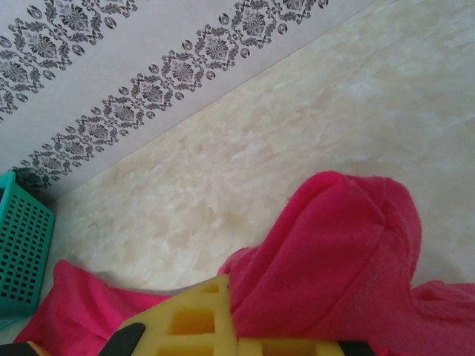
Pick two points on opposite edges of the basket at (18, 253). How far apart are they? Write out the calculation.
Real size ≈ 19.9 cm
Edge pixels: (27, 193), (27, 316)
Size in the image = 316 - 193 = 123 px
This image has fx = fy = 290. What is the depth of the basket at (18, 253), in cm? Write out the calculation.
Depth = focal length * real size / size in the image = 290 * 19.9 / 123 = 46.9 cm
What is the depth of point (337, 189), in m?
0.067
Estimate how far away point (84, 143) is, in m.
0.495
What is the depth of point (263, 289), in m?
0.064
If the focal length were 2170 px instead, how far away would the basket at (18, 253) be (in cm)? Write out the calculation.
Depth = focal length * real size / size in the image = 2170 * 19.9 / 123 = 351.1 cm
